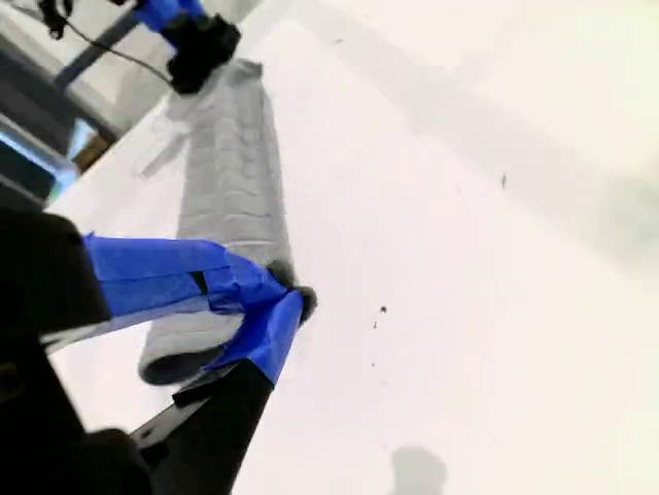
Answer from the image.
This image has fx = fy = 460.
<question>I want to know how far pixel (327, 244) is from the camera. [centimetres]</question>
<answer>24.9 cm</answer>
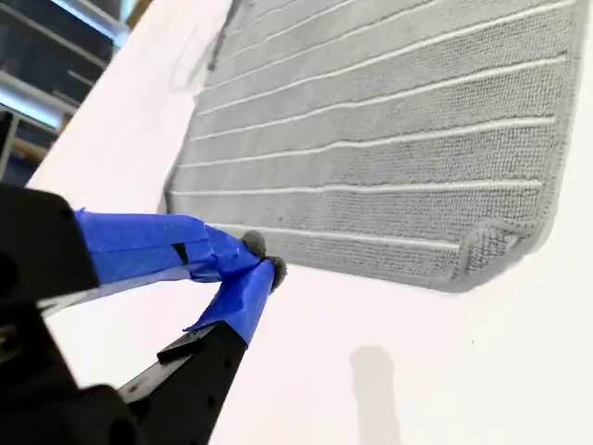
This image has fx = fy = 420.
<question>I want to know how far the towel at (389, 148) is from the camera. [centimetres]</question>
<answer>19.6 cm</answer>
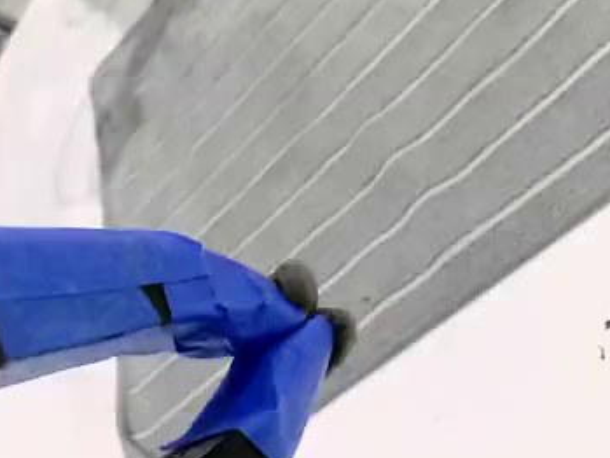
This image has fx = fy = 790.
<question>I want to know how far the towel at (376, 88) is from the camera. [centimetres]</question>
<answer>31.5 cm</answer>
